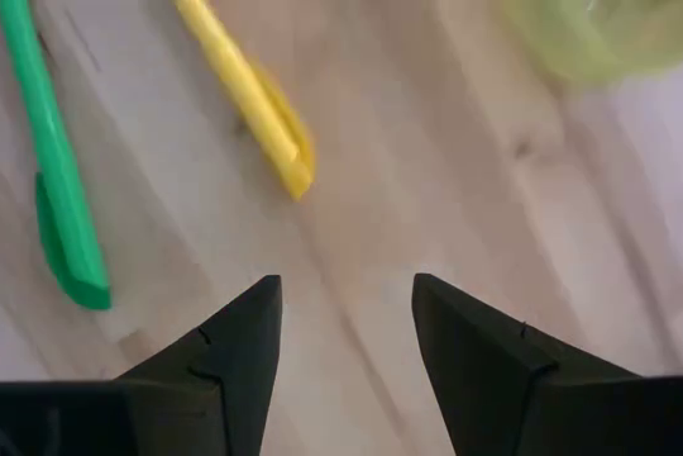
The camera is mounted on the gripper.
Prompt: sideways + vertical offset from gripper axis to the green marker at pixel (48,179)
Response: left by 4.2 inches, up by 0.8 inches

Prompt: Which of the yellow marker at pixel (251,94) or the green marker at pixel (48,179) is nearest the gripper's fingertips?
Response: yellow marker

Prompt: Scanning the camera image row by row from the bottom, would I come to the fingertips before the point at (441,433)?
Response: no

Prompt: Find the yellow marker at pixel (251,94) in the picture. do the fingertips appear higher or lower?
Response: lower

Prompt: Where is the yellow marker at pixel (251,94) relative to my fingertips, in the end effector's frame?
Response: left by 1.4 inches, up by 1.9 inches, forward by 2.4 inches

